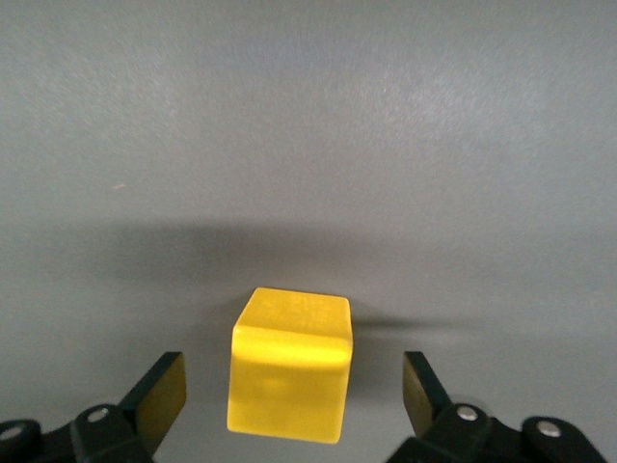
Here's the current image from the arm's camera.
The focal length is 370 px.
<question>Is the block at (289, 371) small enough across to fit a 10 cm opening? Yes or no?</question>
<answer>Yes.</answer>
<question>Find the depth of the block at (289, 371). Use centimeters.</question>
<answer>14.4 cm.</answer>
